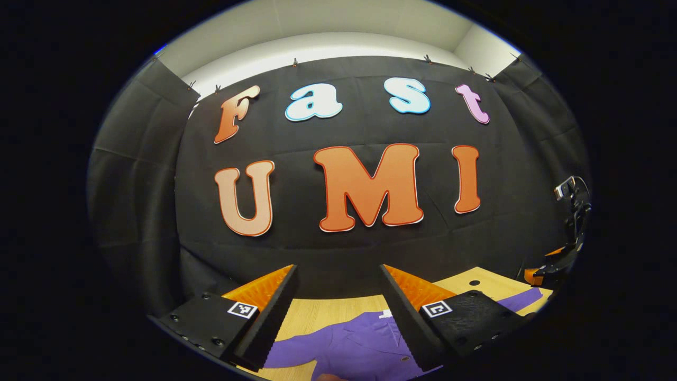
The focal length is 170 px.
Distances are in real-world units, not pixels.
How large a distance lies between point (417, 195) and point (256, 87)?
0.986 m

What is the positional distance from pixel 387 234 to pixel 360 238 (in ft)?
0.348

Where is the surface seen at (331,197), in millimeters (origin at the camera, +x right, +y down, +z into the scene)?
(-24, 9, 608)

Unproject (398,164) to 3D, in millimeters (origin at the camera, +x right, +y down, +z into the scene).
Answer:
(223, -127, 590)

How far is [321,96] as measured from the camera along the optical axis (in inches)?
24.23

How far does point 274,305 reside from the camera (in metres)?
0.081

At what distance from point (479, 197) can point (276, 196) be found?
896 millimetres

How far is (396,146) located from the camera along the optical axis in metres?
0.587

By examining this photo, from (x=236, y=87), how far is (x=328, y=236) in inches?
41.47

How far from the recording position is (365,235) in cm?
61.7

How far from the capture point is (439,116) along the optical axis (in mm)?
575

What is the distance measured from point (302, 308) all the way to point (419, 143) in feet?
3.044

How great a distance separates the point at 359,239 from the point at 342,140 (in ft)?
1.413

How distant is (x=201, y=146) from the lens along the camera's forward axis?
0.658m

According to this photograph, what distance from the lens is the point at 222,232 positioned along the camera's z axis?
645 millimetres

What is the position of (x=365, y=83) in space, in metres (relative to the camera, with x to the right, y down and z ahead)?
(0.123, -0.562, 0.589)

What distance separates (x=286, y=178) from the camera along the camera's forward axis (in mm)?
620

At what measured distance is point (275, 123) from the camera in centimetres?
63.0
